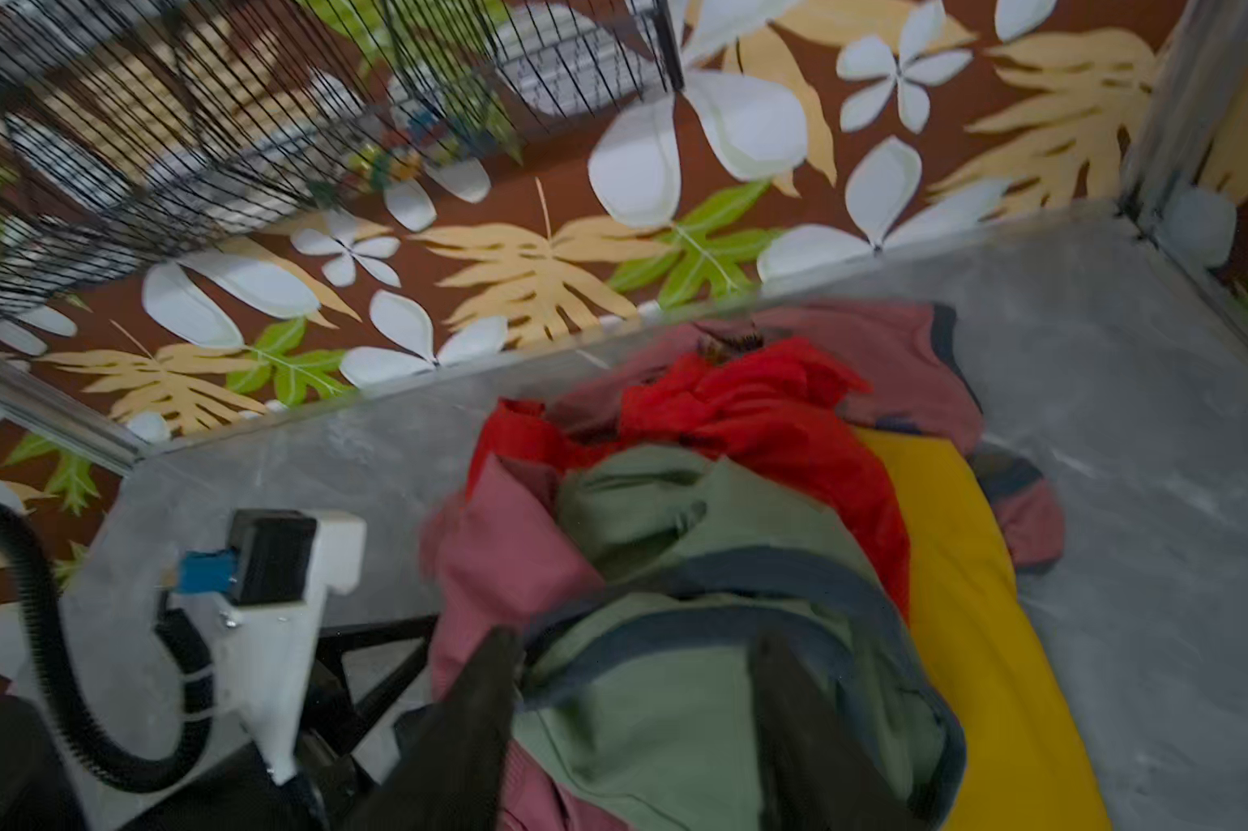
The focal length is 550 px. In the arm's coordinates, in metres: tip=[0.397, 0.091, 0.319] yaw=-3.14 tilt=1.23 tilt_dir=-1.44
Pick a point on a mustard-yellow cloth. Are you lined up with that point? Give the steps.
Mustard-yellow cloth: at (968, 574)
Spot straight below the gripper: (797, 804)
Offset right in the image: about 0.120 m
Offset up in the image: about 0.091 m
Image right, in the arm's axes = (cos(yaw), sin(yaw)) = (cos(-3.14), sin(-3.14)) = (-1.000, -0.002)
Image up, in the arm's axes = (-sin(yaw), cos(yaw)) = (0.002, -1.000)
Move = offset right * image right + offset up * image up = 0.120 * (-1.000, -0.002) + 0.091 * (0.002, -1.000) = (-0.120, -0.091) m
Target = tip + move = (0.397, 0.091) + (-0.120, -0.091) = (0.277, 0.000) m
Distance to move = sqrt((-0.120)^2 + (-0.091)^2) = 0.151 m
Lined up (within 0.02 m)? 0.151 >= 0.02, so no
